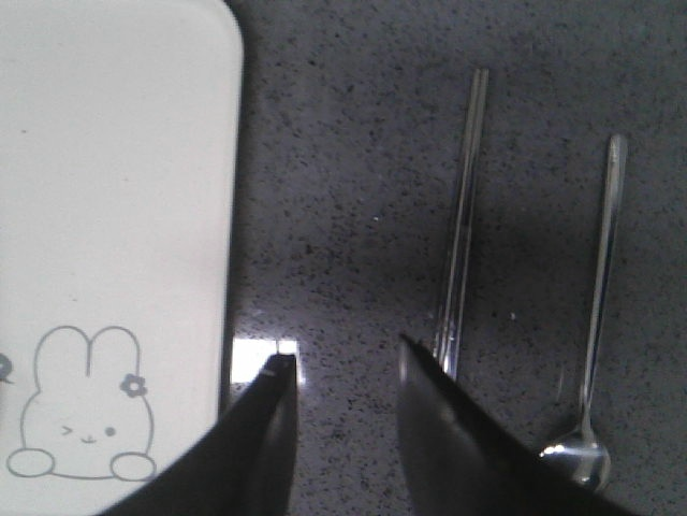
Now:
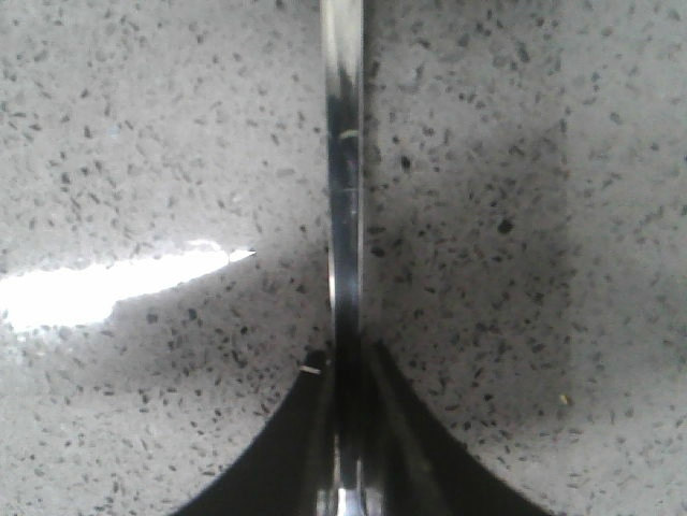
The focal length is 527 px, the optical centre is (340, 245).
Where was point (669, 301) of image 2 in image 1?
out of view
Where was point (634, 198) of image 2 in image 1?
out of view
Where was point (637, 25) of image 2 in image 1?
out of view
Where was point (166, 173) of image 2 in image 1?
[517, 249]
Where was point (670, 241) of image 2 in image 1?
out of view
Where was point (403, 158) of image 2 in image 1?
[623, 259]
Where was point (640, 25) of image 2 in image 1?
out of view
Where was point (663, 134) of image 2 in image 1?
out of view
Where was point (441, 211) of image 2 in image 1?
[638, 286]
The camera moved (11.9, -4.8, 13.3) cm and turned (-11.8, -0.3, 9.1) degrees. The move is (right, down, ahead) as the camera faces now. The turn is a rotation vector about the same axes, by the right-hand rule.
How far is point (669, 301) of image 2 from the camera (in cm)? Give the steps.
Match in image 1: out of view, so can't triangulate
Depth by eye ≈ 12.6 cm
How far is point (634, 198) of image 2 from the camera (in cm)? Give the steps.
Match in image 1: out of view, so can't triangulate
Depth by eye ≈ 12.0 cm
